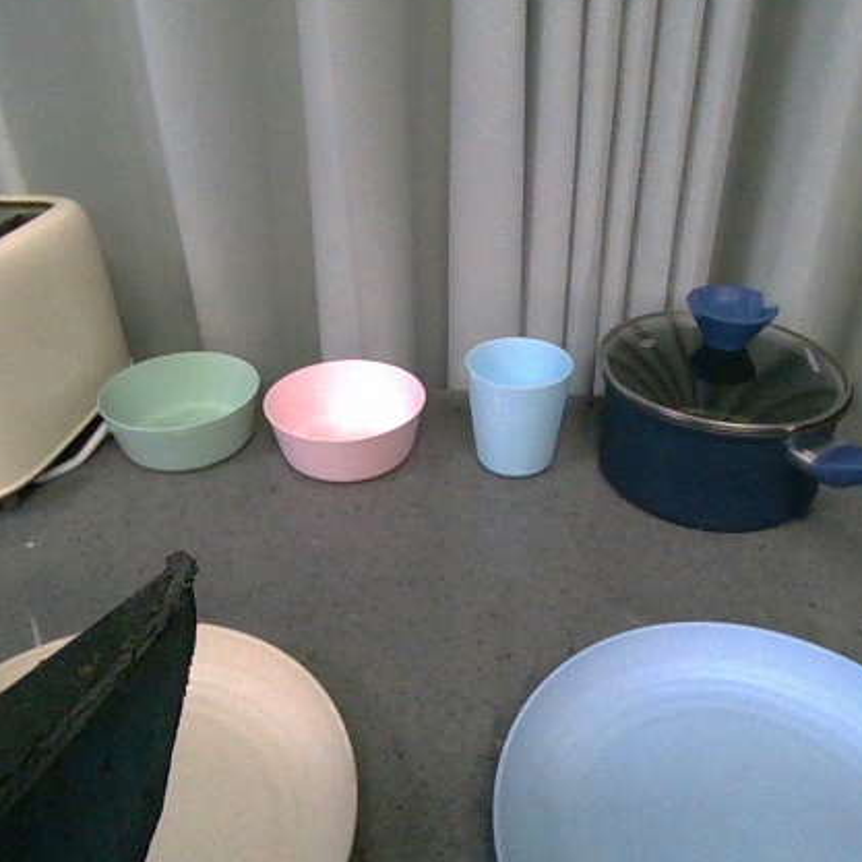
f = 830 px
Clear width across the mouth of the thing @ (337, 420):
0.10 m
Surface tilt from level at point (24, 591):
0°
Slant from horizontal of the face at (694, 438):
85°
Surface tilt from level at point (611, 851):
4°
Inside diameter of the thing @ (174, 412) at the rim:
0.11 m
